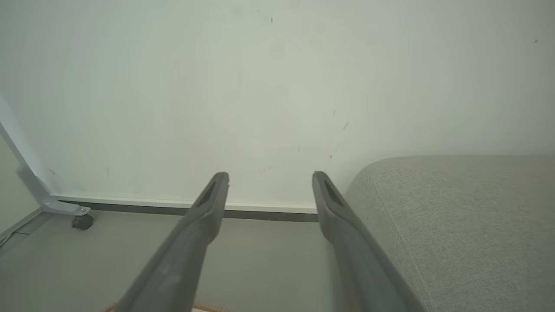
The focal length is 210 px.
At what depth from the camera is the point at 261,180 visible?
66.1 cm

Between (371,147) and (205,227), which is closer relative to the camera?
(205,227)

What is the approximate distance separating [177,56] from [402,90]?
21.19 inches

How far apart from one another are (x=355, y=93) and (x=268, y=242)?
1.616 feet

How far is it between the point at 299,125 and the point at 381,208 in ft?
0.998

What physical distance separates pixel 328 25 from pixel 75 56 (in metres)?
0.656

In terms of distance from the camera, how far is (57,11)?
0.481 m

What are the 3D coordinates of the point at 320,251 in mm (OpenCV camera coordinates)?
(124, 235, 626)

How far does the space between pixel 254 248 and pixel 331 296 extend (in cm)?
26.1

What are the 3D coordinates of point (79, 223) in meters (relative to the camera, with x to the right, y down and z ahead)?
(-0.705, 0.181, 0.717)

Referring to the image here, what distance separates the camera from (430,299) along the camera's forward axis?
21.1cm

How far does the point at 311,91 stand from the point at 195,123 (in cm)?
32.8

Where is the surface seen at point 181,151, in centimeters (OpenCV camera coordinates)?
(-30.0, -6.4, 64.6)

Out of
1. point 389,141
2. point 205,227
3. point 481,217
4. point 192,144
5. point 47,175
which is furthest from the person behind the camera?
point 47,175

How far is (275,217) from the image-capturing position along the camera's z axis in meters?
0.724

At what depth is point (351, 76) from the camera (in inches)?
18.80

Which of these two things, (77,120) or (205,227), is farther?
(77,120)

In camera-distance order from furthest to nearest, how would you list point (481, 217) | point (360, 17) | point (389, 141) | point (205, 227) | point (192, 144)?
point (192, 144)
point (389, 141)
point (360, 17)
point (481, 217)
point (205, 227)

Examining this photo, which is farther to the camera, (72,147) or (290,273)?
(72,147)

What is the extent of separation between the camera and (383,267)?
0.202ft

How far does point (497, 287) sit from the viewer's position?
191 millimetres

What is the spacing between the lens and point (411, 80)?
0.465 m

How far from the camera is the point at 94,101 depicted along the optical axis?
1.959 feet
